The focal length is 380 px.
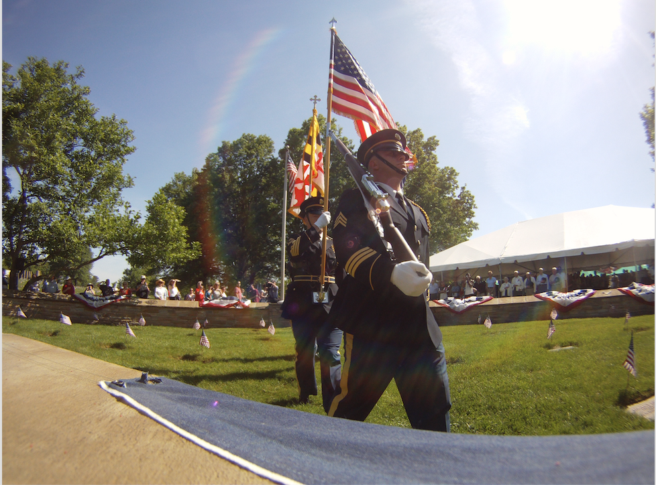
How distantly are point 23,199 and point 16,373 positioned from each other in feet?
53.8

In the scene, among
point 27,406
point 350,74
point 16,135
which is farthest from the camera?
point 16,135

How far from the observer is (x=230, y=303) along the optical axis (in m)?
13.8

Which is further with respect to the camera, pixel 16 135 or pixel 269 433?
pixel 16 135

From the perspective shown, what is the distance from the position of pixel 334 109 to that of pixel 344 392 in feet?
9.50

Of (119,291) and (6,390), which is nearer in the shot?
(6,390)

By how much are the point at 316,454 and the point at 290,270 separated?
12.8 ft

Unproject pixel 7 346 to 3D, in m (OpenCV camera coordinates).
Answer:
(-3.44, 1.12, 4.09)

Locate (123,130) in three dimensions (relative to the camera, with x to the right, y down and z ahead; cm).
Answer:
(-1016, -557, 1891)

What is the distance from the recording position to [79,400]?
1996 mm

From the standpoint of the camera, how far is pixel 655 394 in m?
1.31

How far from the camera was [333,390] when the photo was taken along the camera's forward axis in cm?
364

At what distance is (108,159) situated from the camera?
60.1 ft

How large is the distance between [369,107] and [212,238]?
25.3 metres

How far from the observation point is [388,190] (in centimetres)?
248

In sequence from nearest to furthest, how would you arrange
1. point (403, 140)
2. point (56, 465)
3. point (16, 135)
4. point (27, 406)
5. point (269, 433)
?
point (56, 465) < point (269, 433) < point (27, 406) < point (403, 140) < point (16, 135)

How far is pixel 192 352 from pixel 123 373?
4361mm

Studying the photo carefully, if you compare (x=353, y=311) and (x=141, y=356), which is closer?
(x=353, y=311)

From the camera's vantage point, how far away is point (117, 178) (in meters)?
17.9

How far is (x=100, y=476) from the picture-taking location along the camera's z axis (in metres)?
1.17

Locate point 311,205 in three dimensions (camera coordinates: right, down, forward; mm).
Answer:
(-209, -474, 4855)

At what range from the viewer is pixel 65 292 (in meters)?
13.6

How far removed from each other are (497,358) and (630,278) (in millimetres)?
2284
